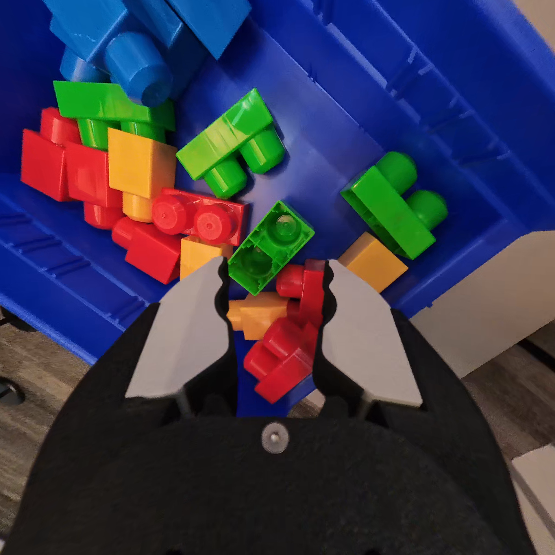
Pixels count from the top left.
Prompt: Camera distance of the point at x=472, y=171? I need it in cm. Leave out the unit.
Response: 11.5

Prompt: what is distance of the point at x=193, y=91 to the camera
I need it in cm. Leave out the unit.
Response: 16.5

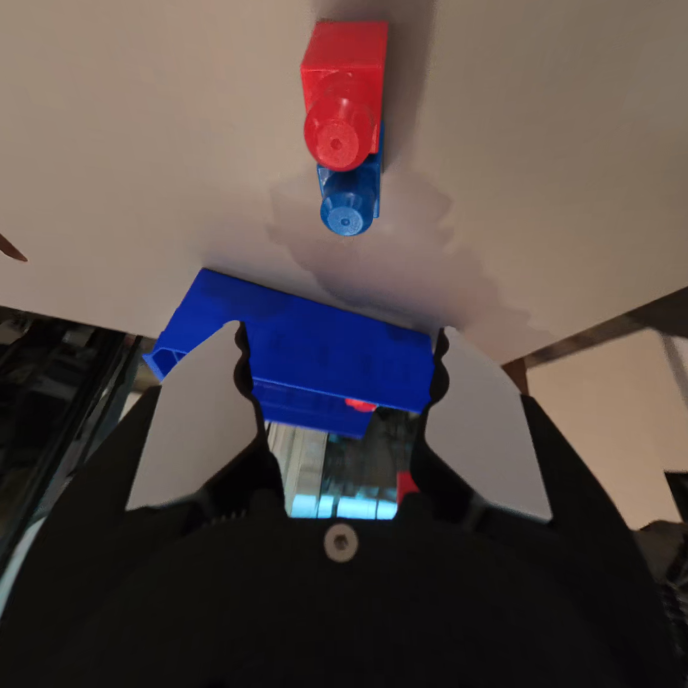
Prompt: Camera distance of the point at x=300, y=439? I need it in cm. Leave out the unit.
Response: 433.3

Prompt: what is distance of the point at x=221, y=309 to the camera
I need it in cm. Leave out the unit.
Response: 26.9

